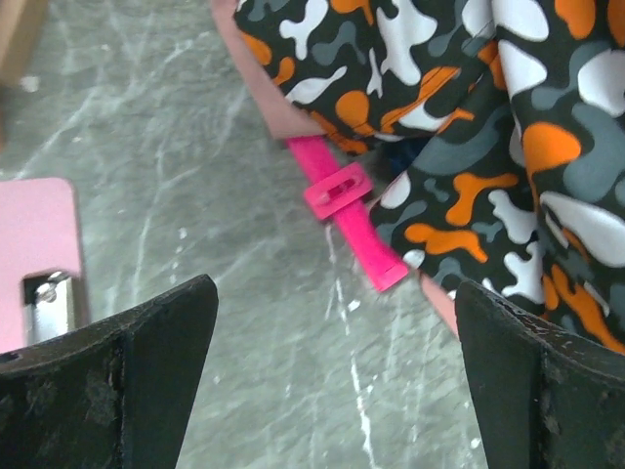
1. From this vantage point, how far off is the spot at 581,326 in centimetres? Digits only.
21.1
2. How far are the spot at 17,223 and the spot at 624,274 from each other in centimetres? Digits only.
32.6
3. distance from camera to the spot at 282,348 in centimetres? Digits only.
29.0
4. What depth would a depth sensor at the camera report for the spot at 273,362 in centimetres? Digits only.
28.7
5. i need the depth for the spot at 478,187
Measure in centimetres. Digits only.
26.6
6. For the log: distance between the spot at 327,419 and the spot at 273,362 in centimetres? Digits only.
5.4
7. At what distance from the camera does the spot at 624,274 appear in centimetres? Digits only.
17.0
